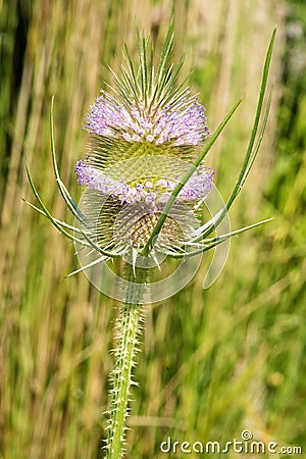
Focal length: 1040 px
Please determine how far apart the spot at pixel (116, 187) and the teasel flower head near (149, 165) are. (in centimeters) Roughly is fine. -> 2 centimeters
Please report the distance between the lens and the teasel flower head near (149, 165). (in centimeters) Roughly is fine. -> 36 centimeters
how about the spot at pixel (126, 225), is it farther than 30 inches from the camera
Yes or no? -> No
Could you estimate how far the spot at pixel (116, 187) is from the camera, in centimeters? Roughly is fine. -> 34 centimeters
